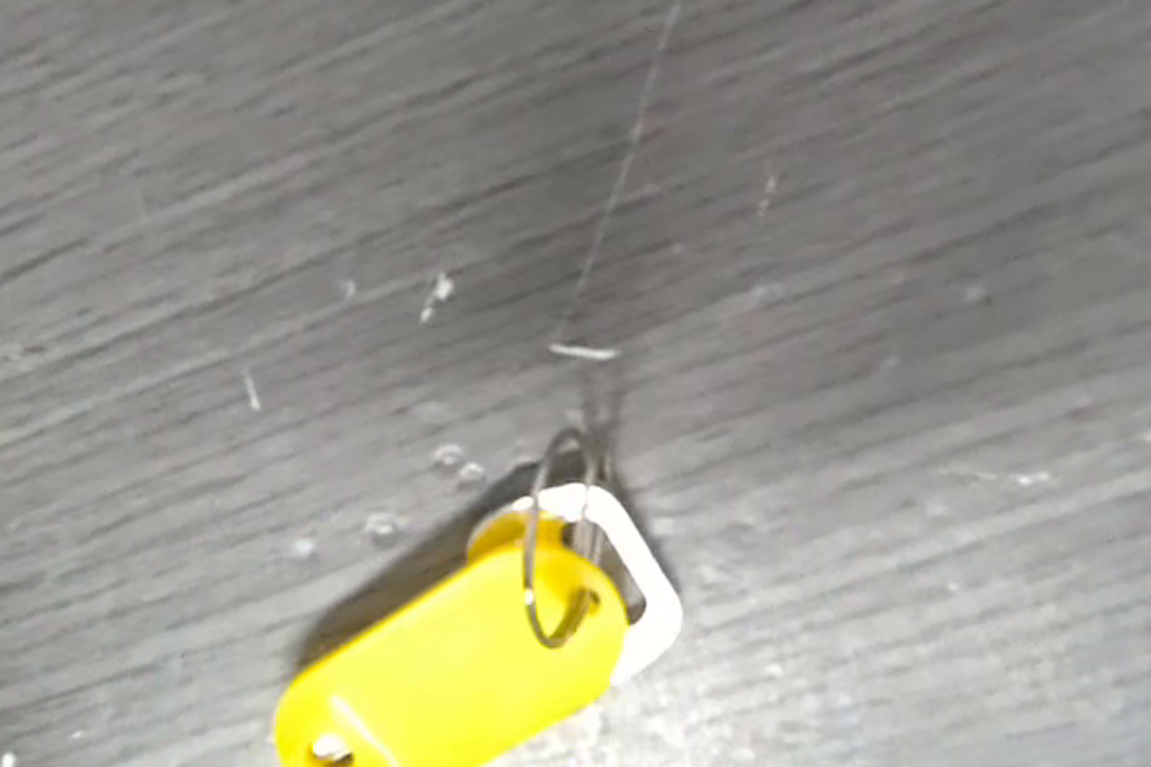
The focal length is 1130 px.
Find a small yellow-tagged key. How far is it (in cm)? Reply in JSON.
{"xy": [481, 663], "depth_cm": 13.3}
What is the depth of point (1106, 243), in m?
0.12
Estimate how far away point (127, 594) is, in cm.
14.6
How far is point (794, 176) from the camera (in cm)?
12.3
